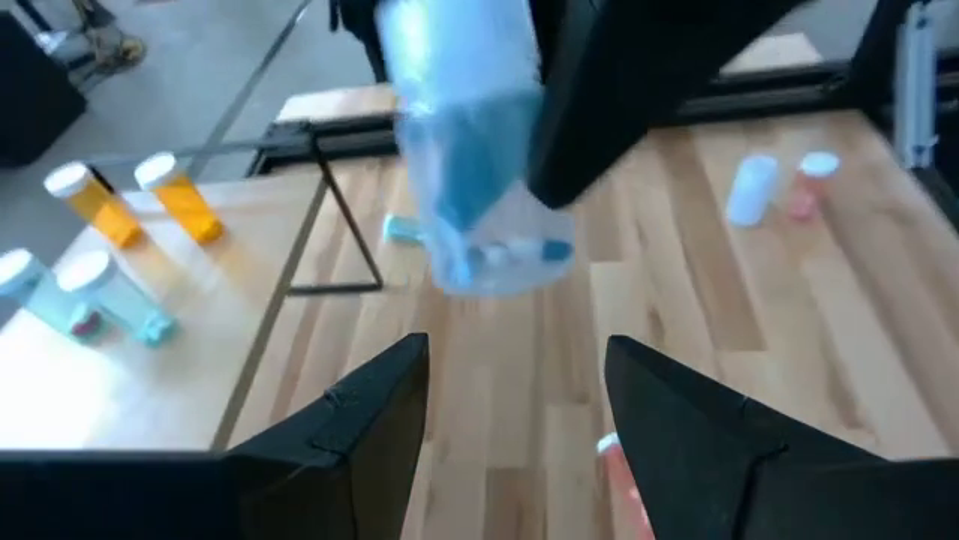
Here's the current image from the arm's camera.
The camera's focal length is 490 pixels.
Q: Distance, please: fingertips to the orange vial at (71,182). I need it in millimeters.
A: About 360 mm
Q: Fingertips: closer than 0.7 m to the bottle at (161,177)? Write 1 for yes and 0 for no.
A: 1
